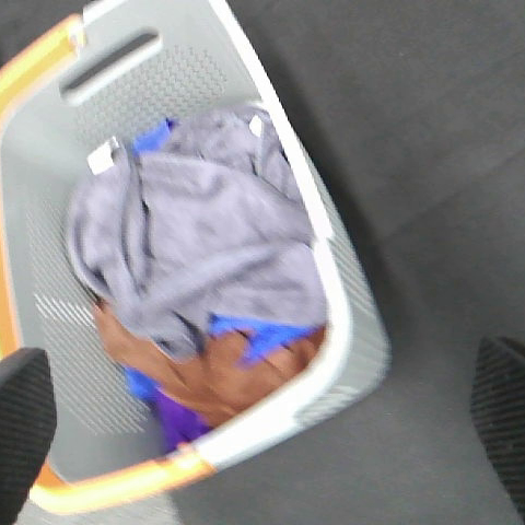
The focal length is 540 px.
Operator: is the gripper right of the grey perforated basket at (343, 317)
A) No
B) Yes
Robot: A
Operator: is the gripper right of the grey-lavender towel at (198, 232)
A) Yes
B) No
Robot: A
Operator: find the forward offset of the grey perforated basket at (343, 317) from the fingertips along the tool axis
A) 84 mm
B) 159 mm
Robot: B
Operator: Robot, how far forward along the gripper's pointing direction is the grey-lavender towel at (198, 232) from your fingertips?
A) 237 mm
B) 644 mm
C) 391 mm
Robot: C
